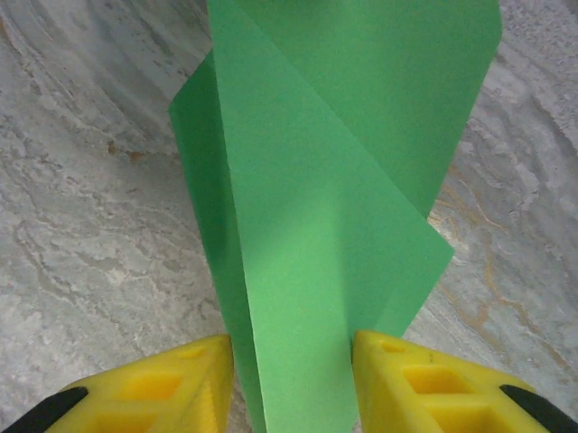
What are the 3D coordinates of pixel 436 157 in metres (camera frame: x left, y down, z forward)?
(-0.054, -0.022, 0.130)

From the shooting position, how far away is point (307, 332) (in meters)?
0.09

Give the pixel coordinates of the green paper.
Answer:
(334, 225)

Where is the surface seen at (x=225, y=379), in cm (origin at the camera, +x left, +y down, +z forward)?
(1.6, 4.0, 8.5)

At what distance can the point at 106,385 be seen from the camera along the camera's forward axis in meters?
0.07

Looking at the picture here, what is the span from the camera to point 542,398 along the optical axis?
60 millimetres

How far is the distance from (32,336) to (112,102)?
0.247ft

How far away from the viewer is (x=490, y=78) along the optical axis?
0.15m

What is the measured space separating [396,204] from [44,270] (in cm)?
10.6

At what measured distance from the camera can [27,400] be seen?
9.4 centimetres

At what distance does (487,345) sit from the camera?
0.393ft

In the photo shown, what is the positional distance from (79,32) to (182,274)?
3.59 inches

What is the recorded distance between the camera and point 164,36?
12.5 cm

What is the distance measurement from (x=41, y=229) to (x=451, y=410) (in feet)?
0.38

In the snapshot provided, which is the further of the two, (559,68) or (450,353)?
(559,68)

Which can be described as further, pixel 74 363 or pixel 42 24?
pixel 42 24

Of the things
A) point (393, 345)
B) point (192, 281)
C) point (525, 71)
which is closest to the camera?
point (393, 345)

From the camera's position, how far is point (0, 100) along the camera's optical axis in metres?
0.11
